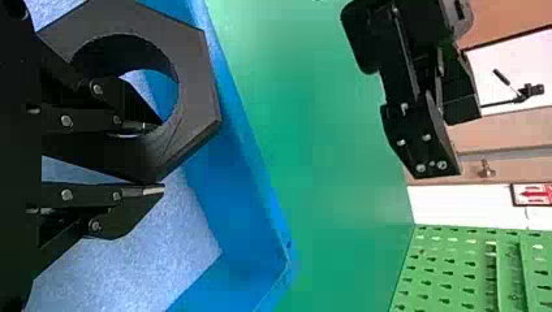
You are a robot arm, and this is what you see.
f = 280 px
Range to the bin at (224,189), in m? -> Approximately 0.272 m
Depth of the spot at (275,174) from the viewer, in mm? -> Approximately 433 mm
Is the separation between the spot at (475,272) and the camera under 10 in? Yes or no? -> No
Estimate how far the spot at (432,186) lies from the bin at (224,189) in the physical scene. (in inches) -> Approximately 54.7 in
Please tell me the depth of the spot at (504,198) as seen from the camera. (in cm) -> Approximately 114.9 cm
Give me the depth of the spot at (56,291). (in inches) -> Approximately 7.9 in
